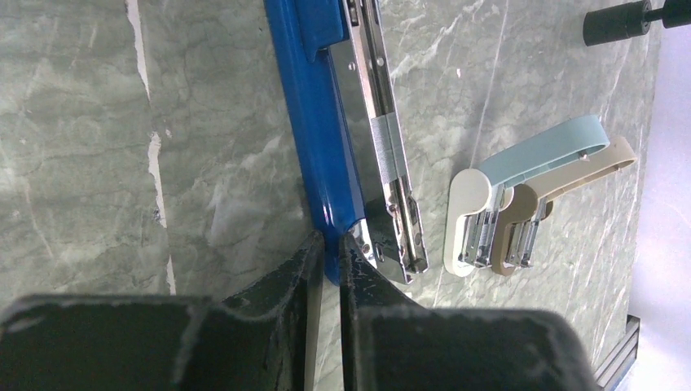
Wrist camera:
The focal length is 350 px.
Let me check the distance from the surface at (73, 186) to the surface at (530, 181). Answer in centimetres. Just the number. 23.9
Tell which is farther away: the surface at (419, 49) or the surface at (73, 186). surface at (419, 49)
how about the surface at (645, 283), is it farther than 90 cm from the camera no
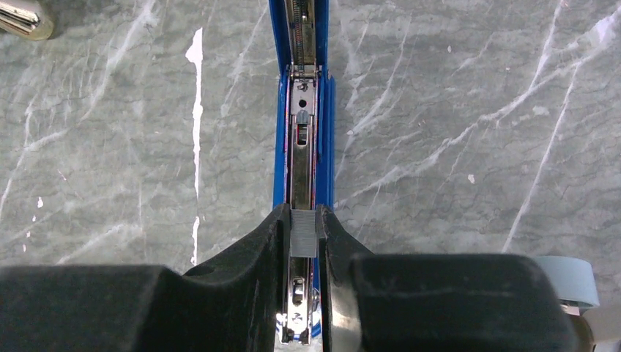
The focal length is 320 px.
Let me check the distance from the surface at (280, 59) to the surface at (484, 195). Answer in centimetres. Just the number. 13.6
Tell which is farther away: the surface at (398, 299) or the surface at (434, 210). surface at (434, 210)
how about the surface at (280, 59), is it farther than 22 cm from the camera no
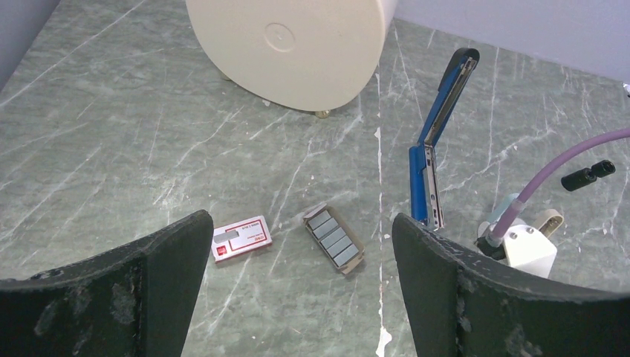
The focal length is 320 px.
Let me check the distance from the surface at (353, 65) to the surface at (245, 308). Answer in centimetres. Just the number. 29.8
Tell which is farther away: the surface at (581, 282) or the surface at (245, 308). surface at (581, 282)
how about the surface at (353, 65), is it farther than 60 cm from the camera no
